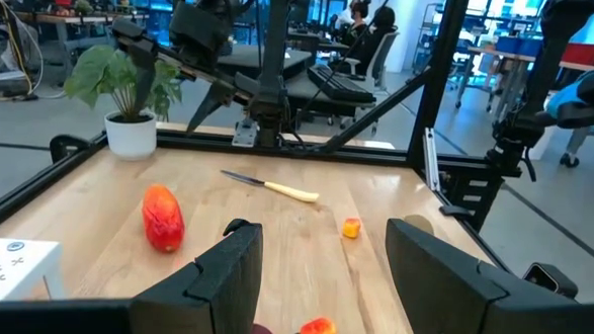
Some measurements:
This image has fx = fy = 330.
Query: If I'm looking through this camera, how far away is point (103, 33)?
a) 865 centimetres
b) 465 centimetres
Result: b
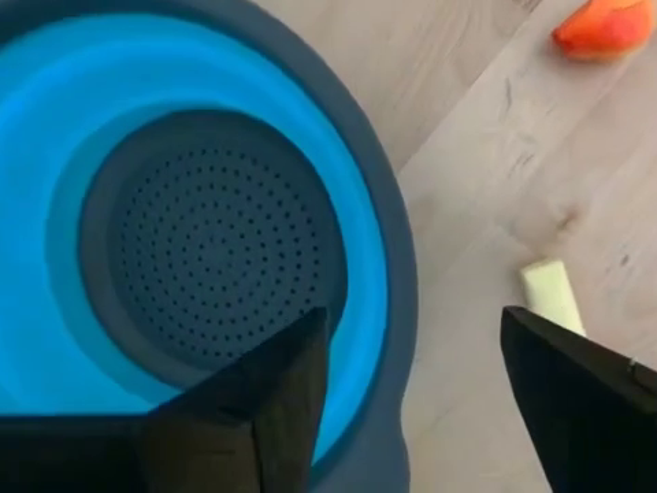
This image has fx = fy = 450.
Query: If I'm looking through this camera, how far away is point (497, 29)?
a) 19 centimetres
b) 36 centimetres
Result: a
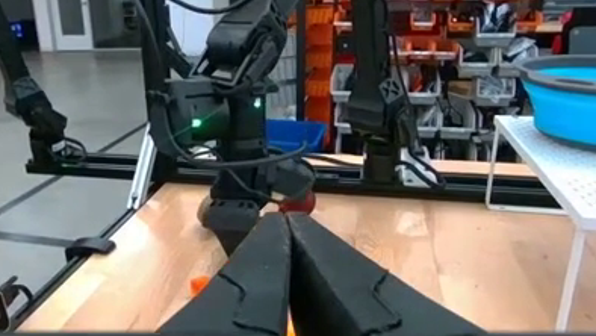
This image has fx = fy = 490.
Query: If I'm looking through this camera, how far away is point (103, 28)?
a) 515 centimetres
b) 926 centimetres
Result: a
